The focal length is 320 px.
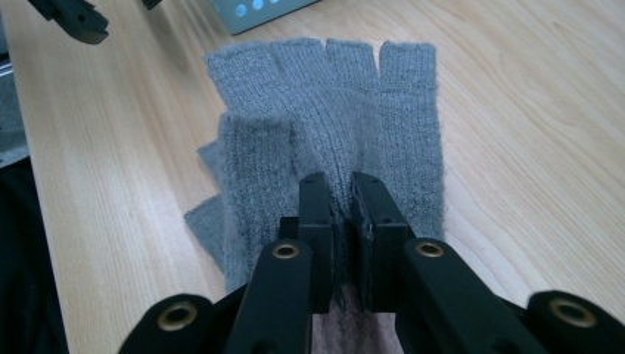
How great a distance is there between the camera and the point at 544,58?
25.4 centimetres

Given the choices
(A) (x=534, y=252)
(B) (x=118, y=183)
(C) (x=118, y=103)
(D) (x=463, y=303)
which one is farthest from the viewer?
(C) (x=118, y=103)

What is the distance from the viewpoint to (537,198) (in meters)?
0.208

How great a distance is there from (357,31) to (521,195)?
179 mm

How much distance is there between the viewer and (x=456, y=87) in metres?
0.245

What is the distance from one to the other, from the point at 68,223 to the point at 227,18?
0.189 m

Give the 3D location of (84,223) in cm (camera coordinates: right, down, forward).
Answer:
(-14.9, 3.1, 20.9)

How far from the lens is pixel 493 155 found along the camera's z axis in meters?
0.221

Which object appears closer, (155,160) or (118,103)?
(155,160)

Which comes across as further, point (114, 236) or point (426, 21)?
point (426, 21)

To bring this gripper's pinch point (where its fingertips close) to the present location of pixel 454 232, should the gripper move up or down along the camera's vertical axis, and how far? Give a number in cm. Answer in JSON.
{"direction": "down", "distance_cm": 2.8}

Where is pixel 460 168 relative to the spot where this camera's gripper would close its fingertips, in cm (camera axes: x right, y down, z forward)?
(9.2, -1.2, 10.5)

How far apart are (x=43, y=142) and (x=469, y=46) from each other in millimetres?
339

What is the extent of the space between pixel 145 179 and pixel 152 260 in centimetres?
5.7

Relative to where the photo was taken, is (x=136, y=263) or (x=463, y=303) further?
(x=136, y=263)

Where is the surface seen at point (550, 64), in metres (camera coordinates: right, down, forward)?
(0.189, -0.089, 0.252)

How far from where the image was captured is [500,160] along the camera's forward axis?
8.63 inches

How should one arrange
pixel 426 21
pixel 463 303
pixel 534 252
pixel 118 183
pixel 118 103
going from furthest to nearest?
pixel 426 21
pixel 118 103
pixel 118 183
pixel 534 252
pixel 463 303

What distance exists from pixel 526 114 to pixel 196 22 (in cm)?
27.8

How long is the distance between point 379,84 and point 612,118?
0.213m

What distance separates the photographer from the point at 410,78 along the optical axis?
13.5cm

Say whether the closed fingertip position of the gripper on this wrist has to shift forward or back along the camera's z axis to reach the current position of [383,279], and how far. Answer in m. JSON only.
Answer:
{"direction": "back", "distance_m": 0.036}

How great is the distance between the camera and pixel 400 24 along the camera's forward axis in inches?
10.76

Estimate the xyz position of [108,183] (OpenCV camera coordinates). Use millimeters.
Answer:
(-141, 5, 220)

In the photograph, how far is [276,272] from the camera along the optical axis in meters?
0.062

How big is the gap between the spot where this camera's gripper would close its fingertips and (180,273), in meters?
0.132

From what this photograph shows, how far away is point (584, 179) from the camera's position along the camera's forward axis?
0.212m
